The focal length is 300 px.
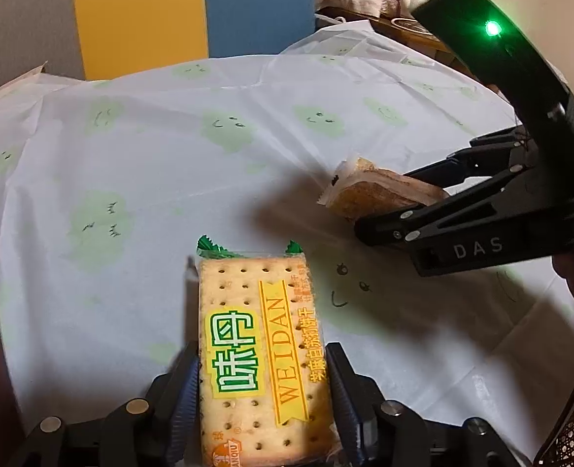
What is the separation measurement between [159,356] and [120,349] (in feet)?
0.066

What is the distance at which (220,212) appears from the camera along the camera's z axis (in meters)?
0.178

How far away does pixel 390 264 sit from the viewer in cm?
16.7

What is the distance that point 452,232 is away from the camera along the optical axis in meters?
0.103

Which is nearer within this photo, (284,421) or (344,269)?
(284,421)

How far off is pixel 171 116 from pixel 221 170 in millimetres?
104

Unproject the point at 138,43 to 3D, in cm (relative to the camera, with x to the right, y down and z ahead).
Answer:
(-41.4, -57.6, 68.2)

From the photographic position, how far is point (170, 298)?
136 mm

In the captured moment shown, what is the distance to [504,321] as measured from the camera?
0.150 meters

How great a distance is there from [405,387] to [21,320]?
0.668 ft

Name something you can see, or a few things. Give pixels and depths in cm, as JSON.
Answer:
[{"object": "Weidan cracker packet", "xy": [266, 368], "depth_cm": 9.9}]

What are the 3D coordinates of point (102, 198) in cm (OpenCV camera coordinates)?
(-12.3, -2.7, 17.7)

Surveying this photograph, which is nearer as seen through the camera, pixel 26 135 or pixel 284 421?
pixel 284 421

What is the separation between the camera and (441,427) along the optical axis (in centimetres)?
6.4

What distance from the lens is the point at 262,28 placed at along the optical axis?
80.6 cm

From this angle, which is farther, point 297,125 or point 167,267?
point 297,125

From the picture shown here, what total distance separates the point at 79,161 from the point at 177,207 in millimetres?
116

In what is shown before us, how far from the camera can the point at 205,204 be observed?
0.593ft
